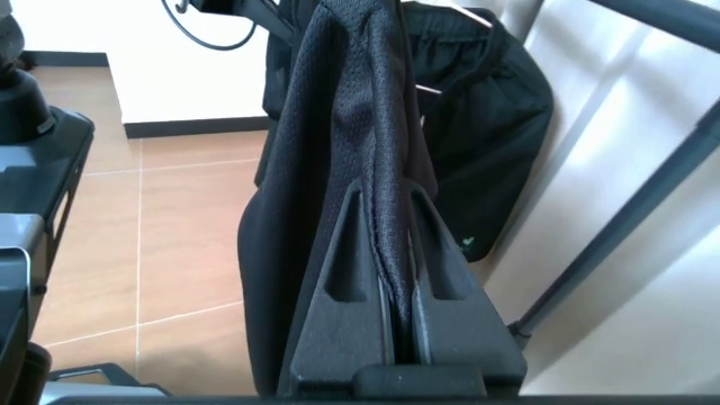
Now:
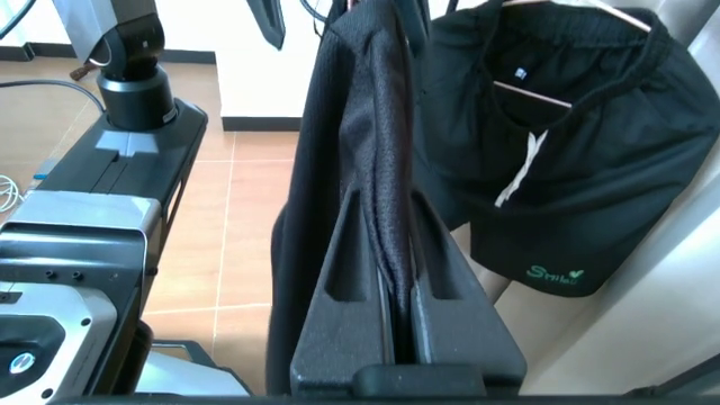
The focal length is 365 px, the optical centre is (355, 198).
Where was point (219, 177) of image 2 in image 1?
[127, 188]
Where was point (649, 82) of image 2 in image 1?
[498, 71]
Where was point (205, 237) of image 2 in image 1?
[116, 253]
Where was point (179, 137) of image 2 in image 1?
[60, 148]
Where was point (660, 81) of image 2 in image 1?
[506, 69]
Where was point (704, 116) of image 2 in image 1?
[540, 97]
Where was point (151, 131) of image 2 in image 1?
[23, 143]
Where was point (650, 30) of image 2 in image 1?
[492, 27]
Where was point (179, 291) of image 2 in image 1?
[91, 314]
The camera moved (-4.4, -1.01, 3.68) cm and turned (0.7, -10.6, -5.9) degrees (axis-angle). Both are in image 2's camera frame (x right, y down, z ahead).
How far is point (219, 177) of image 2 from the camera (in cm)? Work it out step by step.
Same point in image 1: (127, 188)
Lens distortion: small
Without the rotation = (127, 188) rotated by (-0.7, 10.6, 5.9) degrees = (214, 175)
Disparity in x = 214 − 219 = -5 px, too small to triangulate
Estimated depth ≈ 154.6 cm
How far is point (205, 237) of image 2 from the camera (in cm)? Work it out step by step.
Same point in image 1: (116, 253)
Lens distortion: small
Without the rotation = (116, 253) rotated by (-0.7, 10.6, 5.9) degrees = (199, 233)
Disparity in x = 199 − 205 = -6 px, too small to triangulate
Estimated depth ≈ 131.4 cm
